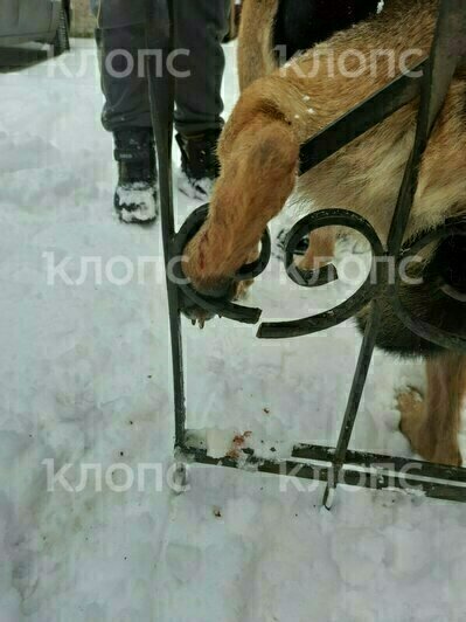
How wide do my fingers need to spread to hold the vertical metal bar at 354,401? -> 1.4 centimetres
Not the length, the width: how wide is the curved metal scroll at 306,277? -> 11.6 centimetres
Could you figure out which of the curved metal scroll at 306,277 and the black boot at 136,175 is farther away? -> the black boot
